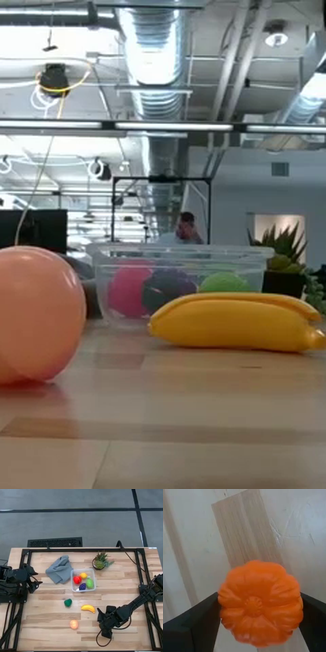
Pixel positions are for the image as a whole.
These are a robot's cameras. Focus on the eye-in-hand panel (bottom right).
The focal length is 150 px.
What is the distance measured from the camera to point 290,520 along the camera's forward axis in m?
0.106

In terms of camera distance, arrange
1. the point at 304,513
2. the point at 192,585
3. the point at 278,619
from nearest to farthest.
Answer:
the point at 278,619
the point at 304,513
the point at 192,585

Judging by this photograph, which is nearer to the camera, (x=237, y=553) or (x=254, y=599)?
(x=254, y=599)

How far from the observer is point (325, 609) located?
0.074 m

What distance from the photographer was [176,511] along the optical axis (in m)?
0.119

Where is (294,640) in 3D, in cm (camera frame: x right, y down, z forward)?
(3.9, 5.5, 11.5)

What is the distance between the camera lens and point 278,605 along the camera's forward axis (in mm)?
81

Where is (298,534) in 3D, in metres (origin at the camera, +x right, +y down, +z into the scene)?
(0.039, -0.026, 0.106)

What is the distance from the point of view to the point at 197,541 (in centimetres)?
11.9

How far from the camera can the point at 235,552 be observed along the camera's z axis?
0.377 ft

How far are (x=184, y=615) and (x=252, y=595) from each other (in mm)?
36

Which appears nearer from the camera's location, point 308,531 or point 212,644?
point 212,644

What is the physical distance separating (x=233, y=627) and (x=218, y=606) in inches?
0.64

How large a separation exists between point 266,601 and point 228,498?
81 mm

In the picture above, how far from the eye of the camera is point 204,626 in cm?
7.1

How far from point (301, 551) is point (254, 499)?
5.2cm

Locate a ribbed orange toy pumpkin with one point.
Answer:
[255,601]

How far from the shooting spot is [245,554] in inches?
4.47
